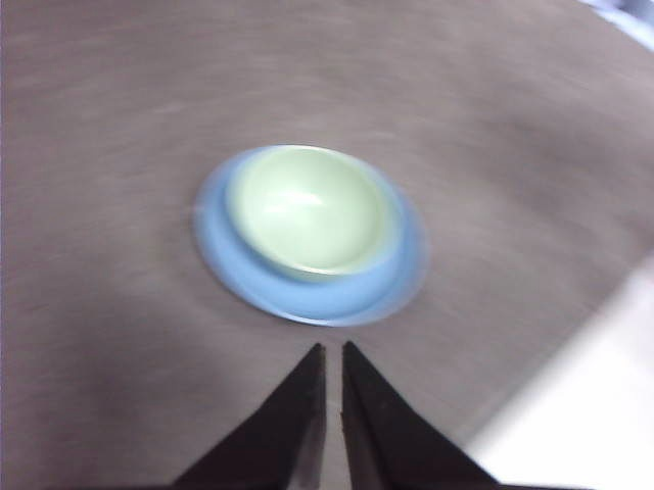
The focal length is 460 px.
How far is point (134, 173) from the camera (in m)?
0.439
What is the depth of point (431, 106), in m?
0.601
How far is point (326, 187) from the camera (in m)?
0.459
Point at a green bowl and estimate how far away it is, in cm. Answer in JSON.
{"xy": [310, 206], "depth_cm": 45.9}
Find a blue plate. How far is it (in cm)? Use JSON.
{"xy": [360, 298], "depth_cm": 41.0}
